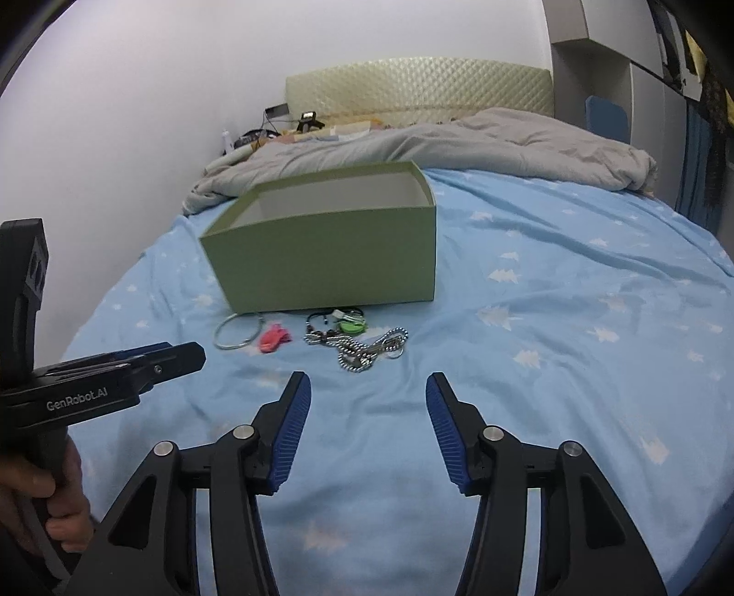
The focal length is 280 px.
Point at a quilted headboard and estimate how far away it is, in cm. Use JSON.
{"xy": [417, 82], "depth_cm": 127.2}
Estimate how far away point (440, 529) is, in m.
0.125
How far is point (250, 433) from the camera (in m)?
0.073
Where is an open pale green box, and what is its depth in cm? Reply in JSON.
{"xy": [330, 261], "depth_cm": 26.6}
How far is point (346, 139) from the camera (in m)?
1.234
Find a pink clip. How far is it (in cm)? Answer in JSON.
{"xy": [273, 338], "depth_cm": 27.3}
